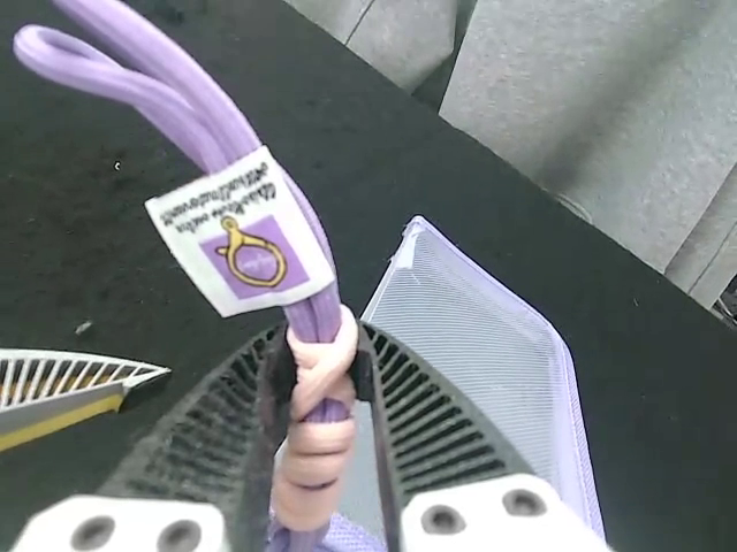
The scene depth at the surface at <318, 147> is 38.5 centimeters.
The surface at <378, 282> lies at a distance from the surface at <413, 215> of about 6.3 centimeters.
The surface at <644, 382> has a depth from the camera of 32.3 centimeters.
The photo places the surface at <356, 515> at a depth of 24.0 centimeters.
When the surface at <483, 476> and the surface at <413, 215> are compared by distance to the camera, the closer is the surface at <483, 476>.
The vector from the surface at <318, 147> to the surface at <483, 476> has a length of 32.9 centimeters.
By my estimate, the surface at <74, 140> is 35.7 centimeters from the camera.
